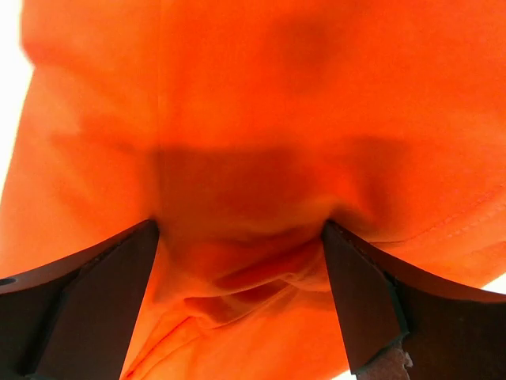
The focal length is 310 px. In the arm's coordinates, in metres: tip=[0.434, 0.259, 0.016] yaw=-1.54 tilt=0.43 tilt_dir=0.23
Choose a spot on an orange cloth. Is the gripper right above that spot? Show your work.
Orange cloth: pixel (239, 122)
Going straight down, the gripper lands at: (240, 229)
Gap right in the image: about 0.001 m
Gap up in the image: about 0.053 m
Image right, in the arm's axes = (cos(yaw), sin(yaw)) = (cos(-1.54), sin(-1.54)) = (0.031, -1.000)
Image up, in the arm's axes = (-sin(yaw), cos(yaw)) = (1.000, 0.031)
Move = gap right * image right + gap up * image up = 0.001 * (0.031, -1.000) + 0.053 * (1.000, 0.031) = (0.053, 0.001) m
New position = tip + move = (0.434, 0.259) + (0.053, 0.001) = (0.487, 0.260) m
Length of the move = sqrt(0.053^2 + 0.001^2) = 0.053 m
Lined up (within 0.02 m)? 0.053 >= 0.02, so no
